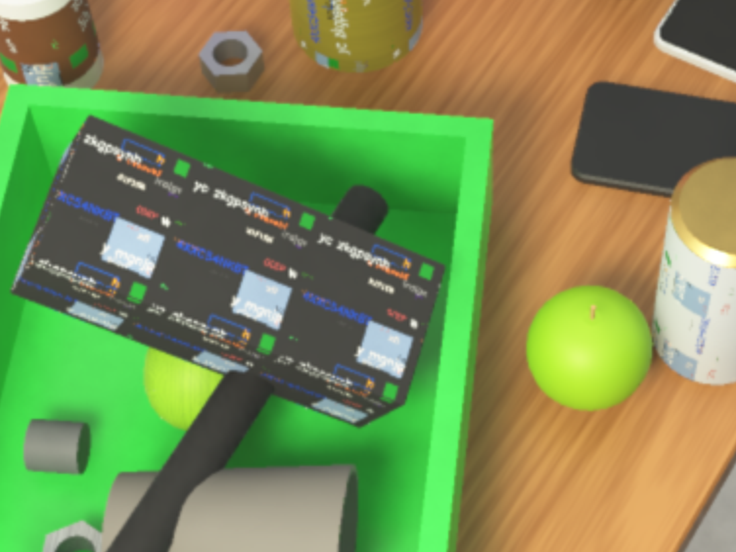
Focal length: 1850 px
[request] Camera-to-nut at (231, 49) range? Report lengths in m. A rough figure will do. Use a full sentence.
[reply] The range from the camera to the nut at (231, 49) is 1.11 m.
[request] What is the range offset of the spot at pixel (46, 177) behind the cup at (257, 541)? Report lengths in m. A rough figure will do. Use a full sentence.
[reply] Relative to the cup at (257, 541), the spot at pixel (46, 177) is further back by 0.19 m.
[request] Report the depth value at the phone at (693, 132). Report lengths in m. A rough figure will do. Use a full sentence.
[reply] From the viewpoint of this photo, the phone at (693, 132) is 1.06 m away.
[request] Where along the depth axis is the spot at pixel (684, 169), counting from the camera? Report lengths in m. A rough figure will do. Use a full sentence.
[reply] The depth of the spot at pixel (684, 169) is 1.05 m.
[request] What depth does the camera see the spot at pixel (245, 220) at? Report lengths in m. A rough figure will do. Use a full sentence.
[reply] From the viewpoint of this photo, the spot at pixel (245, 220) is 0.89 m away.
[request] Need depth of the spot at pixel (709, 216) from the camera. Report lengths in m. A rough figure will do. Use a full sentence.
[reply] In camera coordinates, the spot at pixel (709, 216) has a depth of 0.89 m.
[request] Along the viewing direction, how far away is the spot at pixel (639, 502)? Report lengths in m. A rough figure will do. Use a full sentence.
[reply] From the lens, the spot at pixel (639, 502) is about 0.94 m away.
